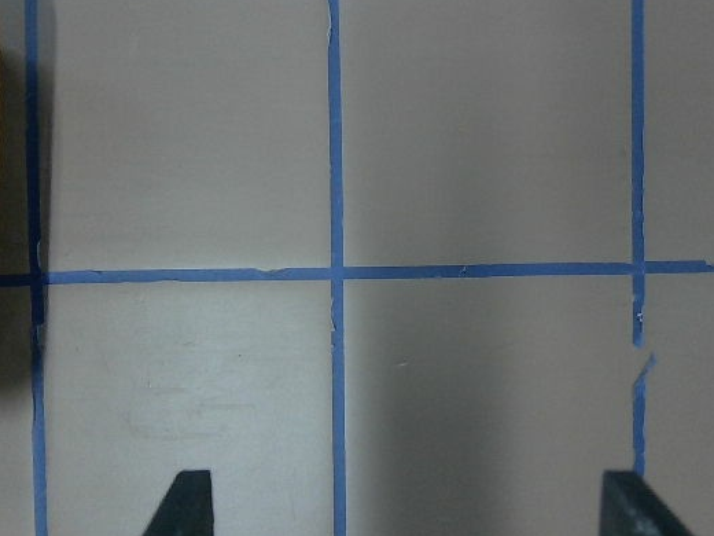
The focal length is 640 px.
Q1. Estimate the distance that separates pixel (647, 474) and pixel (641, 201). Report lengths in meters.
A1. 0.220m

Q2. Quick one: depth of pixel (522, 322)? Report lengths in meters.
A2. 0.512m

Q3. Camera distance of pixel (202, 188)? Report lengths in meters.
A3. 0.507m

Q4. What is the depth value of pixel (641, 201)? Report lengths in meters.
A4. 0.510m

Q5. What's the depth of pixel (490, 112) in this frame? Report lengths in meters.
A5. 0.507m

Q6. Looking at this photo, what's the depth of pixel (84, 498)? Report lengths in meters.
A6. 0.514m

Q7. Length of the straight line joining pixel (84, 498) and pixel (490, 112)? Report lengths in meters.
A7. 0.450m

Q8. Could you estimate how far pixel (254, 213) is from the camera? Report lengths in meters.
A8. 0.508m

